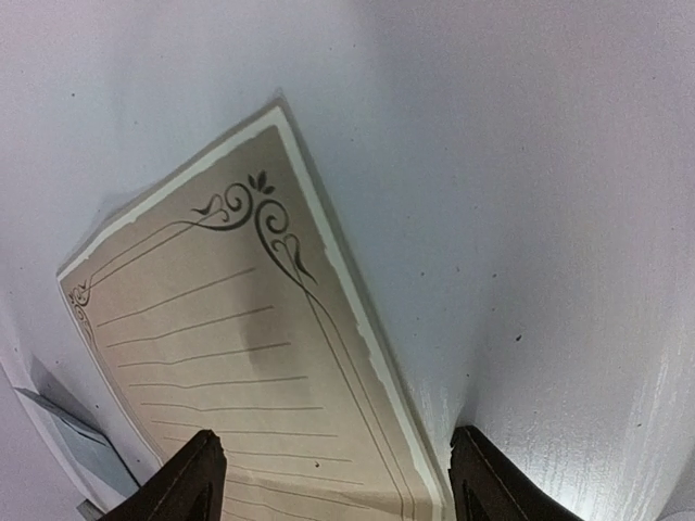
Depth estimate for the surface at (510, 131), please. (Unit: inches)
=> 2.5 inches
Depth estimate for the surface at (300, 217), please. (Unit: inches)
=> 3.6 inches
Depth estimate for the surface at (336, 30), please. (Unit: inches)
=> 2.8 inches
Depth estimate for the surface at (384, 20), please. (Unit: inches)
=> 2.6 inches
